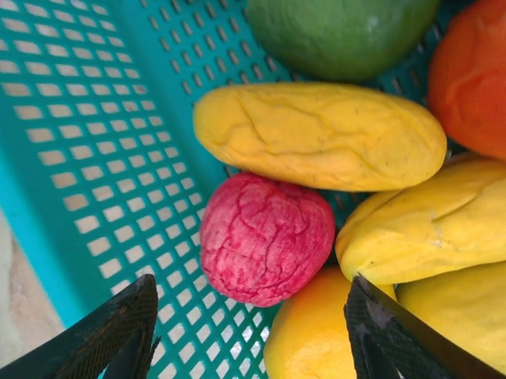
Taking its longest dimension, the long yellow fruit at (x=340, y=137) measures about 0.117m.
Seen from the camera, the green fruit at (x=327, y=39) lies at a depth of 0.125m.
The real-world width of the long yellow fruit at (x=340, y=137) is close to 0.047m.
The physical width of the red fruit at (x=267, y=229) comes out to 0.062m.
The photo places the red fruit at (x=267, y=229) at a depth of 0.137m.
